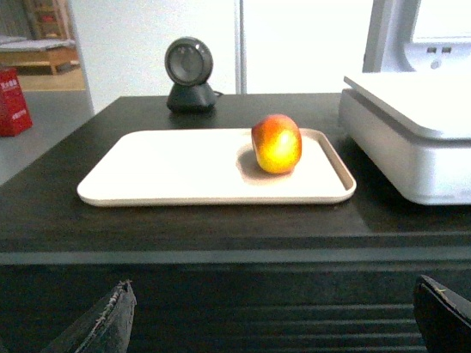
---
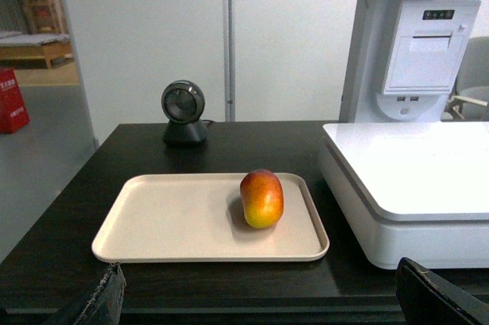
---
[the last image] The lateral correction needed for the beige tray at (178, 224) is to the left.
